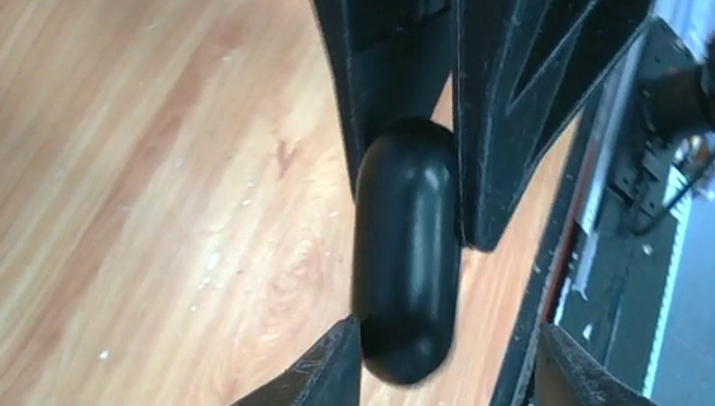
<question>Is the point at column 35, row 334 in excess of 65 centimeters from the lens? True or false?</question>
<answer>false</answer>
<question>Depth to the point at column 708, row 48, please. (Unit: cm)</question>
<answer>50.2 centimeters</answer>
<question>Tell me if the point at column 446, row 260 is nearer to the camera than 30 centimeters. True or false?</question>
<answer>true</answer>
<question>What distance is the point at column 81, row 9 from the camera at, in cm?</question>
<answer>35.7 centimeters</answer>
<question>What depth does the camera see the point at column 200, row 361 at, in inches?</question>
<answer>13.7 inches</answer>
